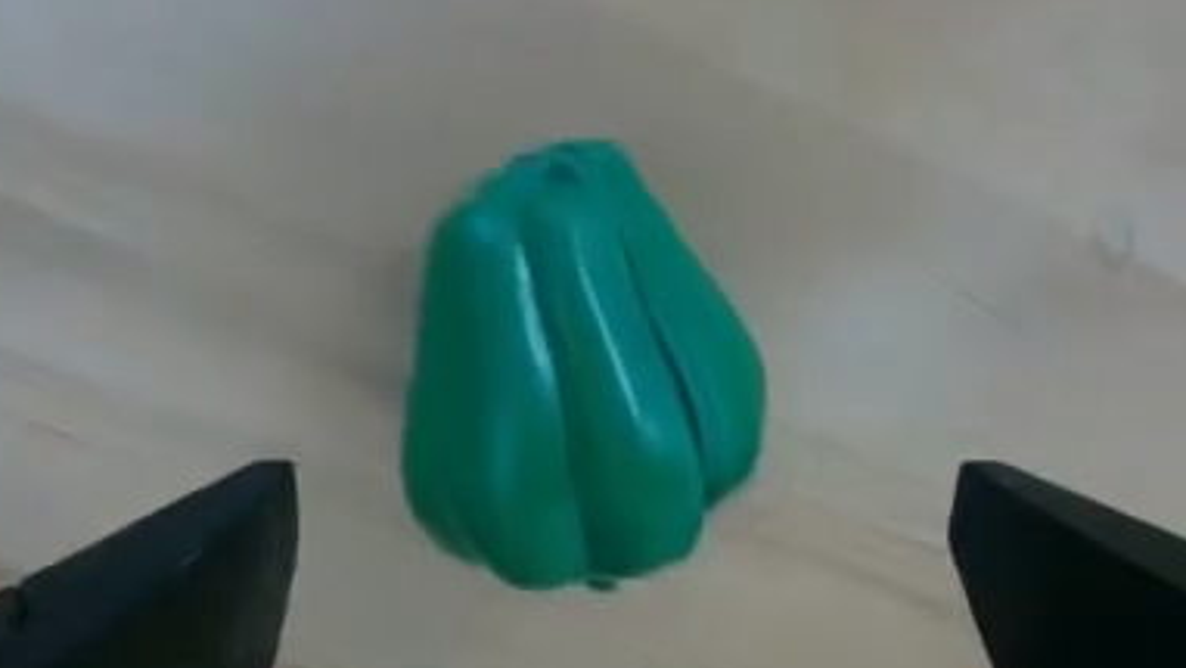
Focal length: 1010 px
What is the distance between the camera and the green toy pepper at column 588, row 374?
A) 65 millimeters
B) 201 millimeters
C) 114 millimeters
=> C) 114 millimeters
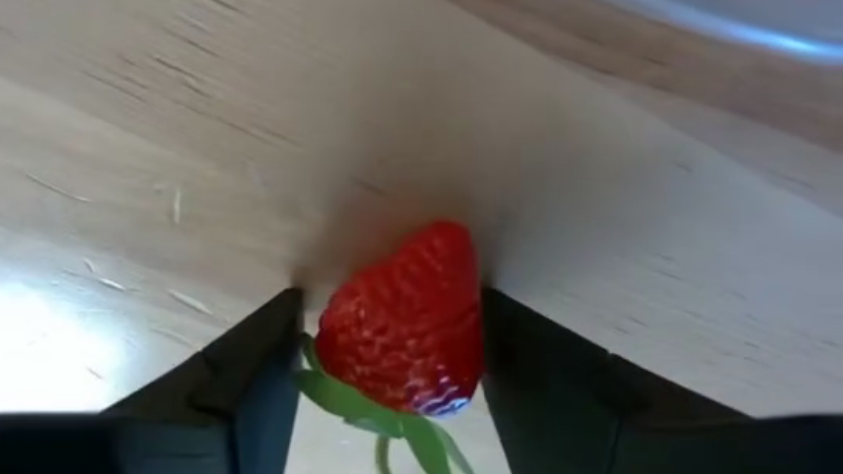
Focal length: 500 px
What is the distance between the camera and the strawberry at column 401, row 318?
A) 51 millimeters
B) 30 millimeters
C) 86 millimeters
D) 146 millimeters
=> C) 86 millimeters
